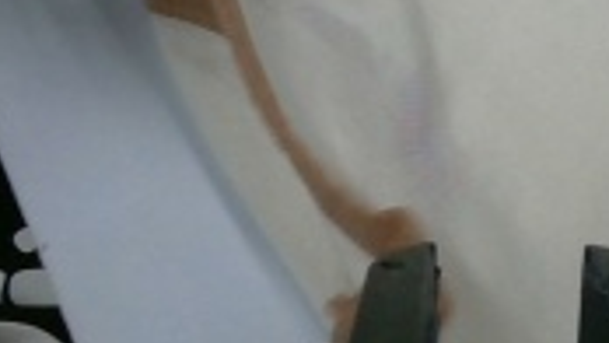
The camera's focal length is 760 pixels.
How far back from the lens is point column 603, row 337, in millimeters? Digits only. 81
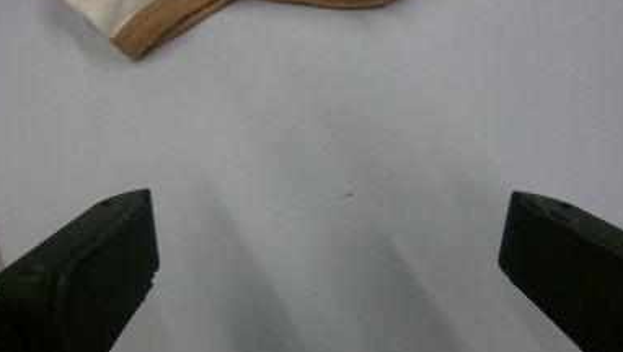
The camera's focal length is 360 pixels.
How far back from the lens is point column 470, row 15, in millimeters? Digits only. 169
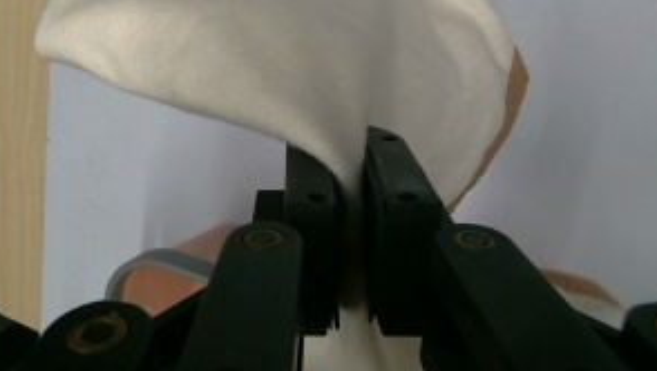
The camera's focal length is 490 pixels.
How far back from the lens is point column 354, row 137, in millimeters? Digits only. 108
